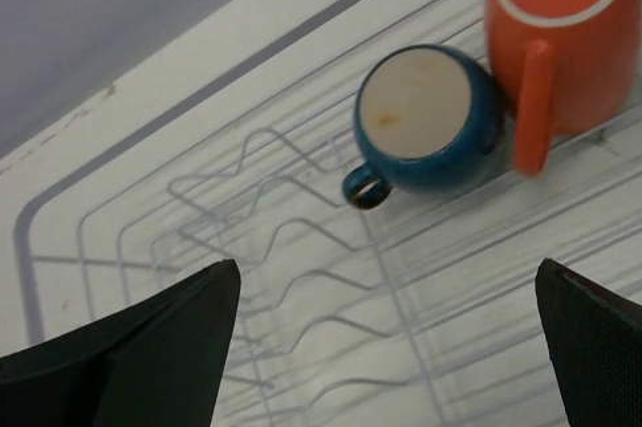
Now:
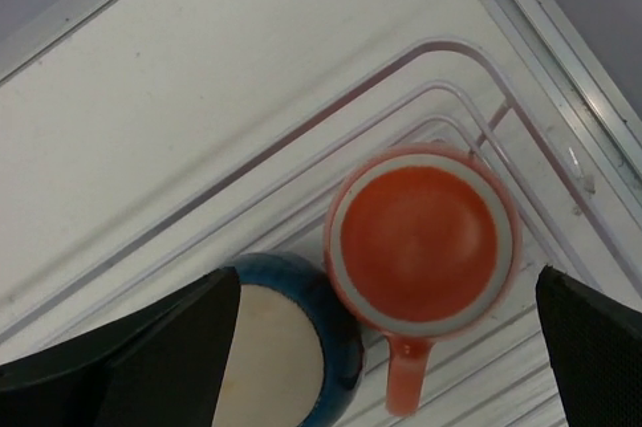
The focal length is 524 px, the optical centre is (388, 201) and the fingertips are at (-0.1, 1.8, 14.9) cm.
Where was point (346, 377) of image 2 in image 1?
[485, 145]
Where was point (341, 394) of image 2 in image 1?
[478, 158]
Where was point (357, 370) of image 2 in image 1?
[494, 140]
